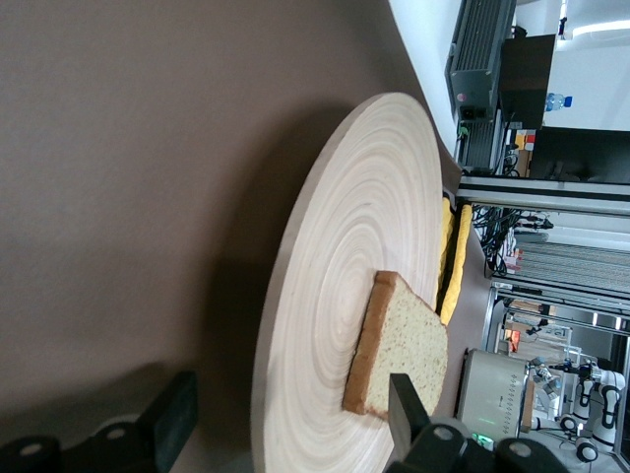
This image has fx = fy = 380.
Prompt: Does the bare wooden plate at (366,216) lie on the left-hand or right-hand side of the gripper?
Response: right

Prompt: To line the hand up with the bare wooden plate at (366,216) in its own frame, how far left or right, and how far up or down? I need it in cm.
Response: right by 4.5 centimetres; up by 7.0 centimetres

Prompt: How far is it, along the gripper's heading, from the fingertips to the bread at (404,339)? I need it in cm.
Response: 15.7 centimetres

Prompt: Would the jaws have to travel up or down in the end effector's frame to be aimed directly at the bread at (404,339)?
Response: down

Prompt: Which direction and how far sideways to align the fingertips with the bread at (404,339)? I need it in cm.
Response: right by 8.3 centimetres

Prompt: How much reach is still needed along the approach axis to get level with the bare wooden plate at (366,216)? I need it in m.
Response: 0.118 metres

